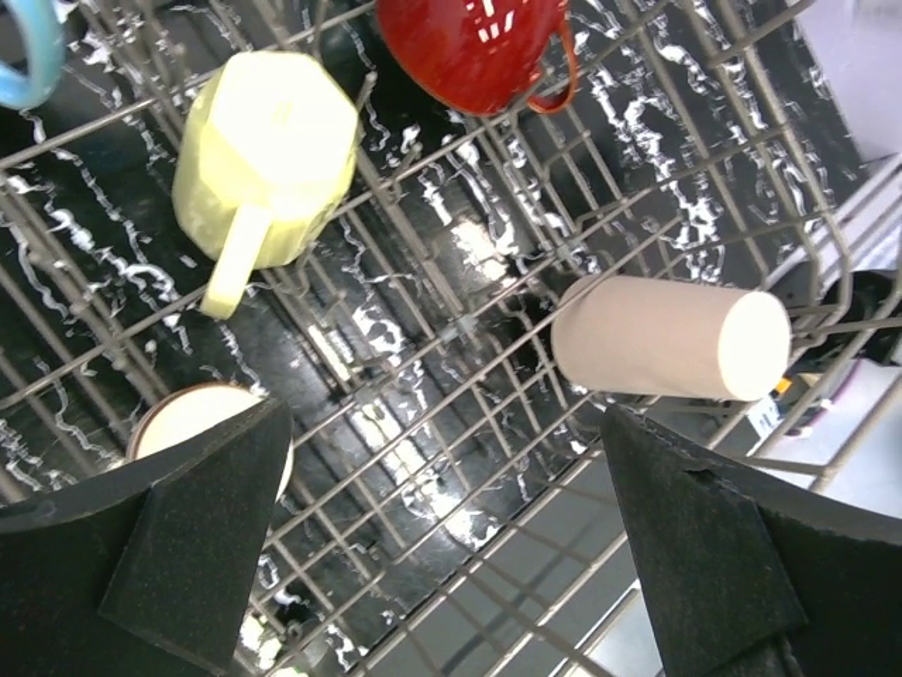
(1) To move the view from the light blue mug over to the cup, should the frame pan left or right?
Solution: right
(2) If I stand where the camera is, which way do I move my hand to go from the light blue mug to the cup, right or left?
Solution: right
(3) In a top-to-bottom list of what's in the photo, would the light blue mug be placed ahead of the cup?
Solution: yes
